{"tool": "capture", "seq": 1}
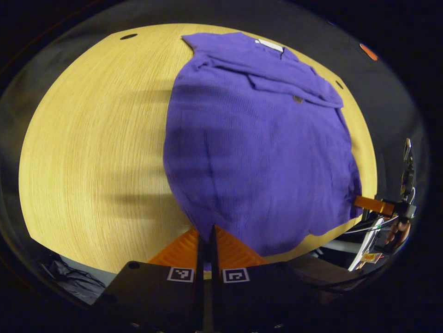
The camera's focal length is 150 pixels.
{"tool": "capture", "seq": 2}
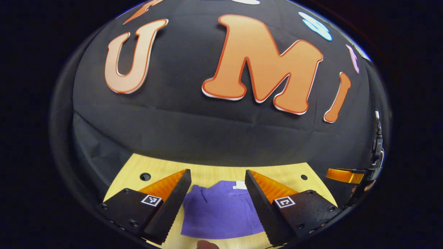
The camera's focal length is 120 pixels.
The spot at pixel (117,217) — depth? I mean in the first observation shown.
145 mm
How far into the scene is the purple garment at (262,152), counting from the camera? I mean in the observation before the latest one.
201 mm
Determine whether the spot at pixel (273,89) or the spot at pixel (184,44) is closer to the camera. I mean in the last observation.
the spot at pixel (184,44)
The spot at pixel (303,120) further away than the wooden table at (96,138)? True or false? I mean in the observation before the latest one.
true
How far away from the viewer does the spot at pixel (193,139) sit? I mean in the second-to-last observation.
182 mm
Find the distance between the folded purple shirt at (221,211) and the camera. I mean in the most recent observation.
297 mm
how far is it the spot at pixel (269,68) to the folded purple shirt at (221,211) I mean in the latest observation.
539 mm
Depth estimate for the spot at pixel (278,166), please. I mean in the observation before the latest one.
205 mm
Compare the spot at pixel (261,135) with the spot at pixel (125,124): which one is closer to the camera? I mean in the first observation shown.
the spot at pixel (125,124)
